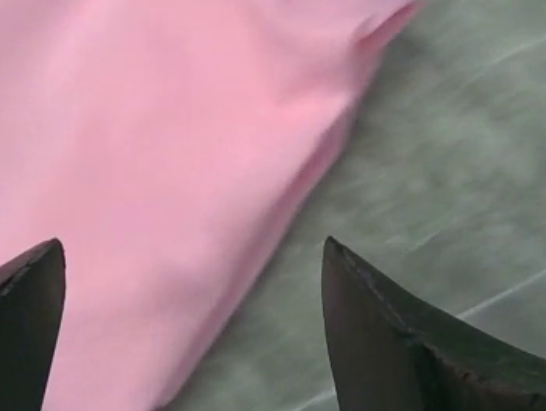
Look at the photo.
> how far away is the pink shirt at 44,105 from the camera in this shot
23.3 cm
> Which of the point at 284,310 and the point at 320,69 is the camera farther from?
the point at 284,310
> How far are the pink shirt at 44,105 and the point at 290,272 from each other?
11.7 cm
